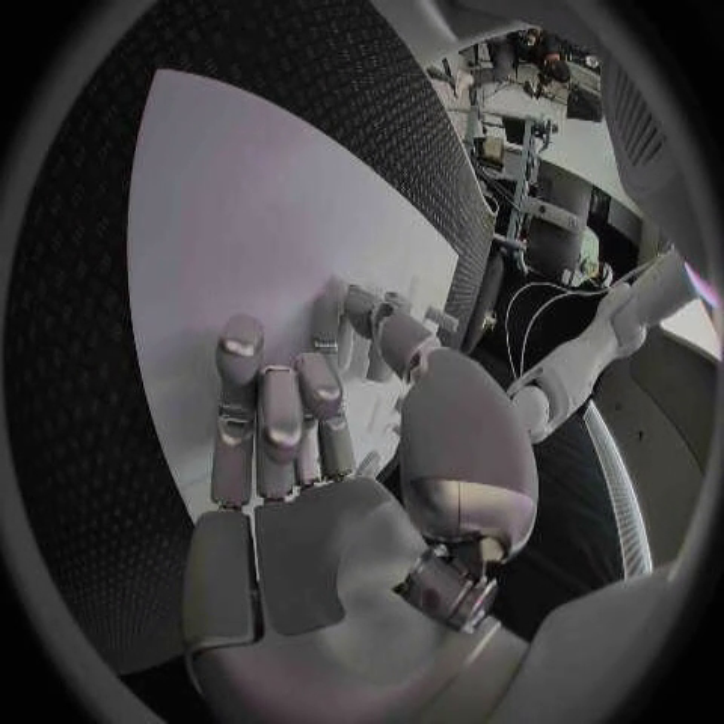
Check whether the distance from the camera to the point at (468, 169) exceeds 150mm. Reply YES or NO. YES
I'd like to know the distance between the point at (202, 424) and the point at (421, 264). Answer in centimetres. 23
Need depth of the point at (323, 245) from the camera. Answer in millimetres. 114
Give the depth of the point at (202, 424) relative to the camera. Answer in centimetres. 9
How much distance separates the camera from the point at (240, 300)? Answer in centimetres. 9
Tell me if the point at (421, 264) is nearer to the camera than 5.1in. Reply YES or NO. NO
